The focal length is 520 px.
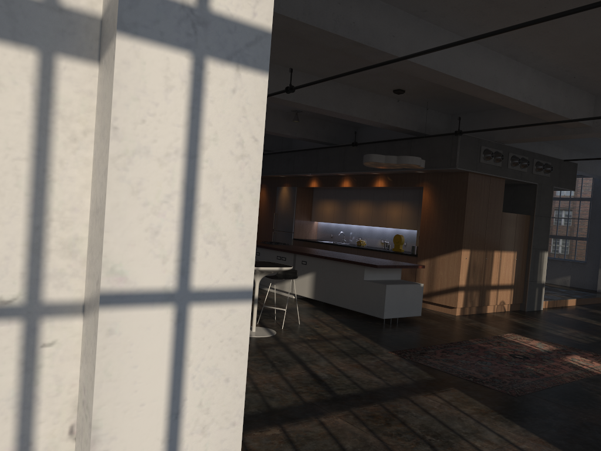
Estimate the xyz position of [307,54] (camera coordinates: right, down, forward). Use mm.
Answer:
(-216, -2621, 7490)

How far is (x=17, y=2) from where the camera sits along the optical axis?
3.83 feet

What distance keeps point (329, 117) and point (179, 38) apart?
10.9m

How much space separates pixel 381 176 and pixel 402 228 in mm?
1270

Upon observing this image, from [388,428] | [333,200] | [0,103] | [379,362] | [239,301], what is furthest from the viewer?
[333,200]

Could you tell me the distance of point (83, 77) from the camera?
1.26 m

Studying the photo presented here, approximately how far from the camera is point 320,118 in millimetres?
12213

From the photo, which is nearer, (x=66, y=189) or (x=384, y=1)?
(x=66, y=189)

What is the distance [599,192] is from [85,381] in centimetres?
1835

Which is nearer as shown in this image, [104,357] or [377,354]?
[104,357]

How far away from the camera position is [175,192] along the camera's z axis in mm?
1283

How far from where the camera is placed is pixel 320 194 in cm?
1412

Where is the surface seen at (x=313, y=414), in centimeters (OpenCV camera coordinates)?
(-8, 148, 434)

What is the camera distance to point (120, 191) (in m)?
1.20

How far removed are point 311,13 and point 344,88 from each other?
4045 millimetres

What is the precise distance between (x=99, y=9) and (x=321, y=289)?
8.52 meters

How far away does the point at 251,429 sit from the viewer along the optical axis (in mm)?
3934

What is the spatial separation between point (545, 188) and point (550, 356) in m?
5.25

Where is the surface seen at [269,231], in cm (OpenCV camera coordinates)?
(-153, -15, 1506)

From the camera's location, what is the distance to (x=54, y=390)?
1.27 metres

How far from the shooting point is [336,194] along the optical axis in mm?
13606

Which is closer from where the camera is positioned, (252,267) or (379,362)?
(252,267)

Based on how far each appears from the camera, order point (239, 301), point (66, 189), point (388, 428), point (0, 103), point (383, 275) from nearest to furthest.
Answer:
point (0, 103)
point (66, 189)
point (239, 301)
point (388, 428)
point (383, 275)
